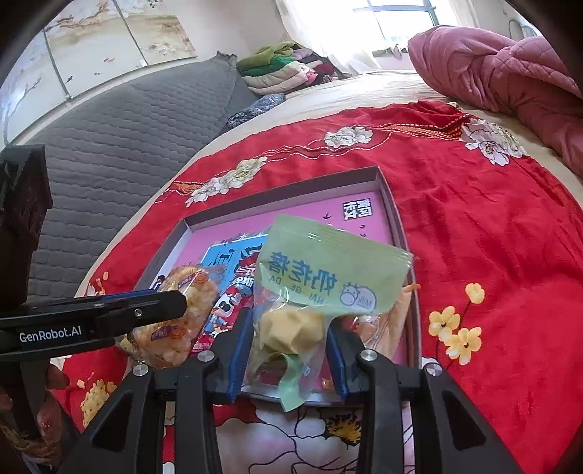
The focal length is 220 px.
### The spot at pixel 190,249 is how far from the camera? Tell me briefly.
The spot at pixel 190,249 sits about 309 millimeters away.

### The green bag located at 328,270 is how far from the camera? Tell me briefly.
The green bag located at 328,270 sits about 100 millimeters away.

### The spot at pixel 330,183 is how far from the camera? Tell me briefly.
The spot at pixel 330,183 sits about 249 millimeters away.

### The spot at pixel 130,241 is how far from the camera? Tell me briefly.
The spot at pixel 130,241 sits about 443 millimeters away.

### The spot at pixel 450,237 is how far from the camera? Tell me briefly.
The spot at pixel 450,237 sits about 148 millimeters away.

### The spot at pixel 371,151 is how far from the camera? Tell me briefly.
The spot at pixel 371,151 sits about 298 millimeters away.

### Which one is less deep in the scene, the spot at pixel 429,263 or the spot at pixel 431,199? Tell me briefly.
It looks like the spot at pixel 429,263 is nearer.

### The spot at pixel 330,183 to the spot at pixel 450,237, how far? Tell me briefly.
Straight line: 148 millimeters.

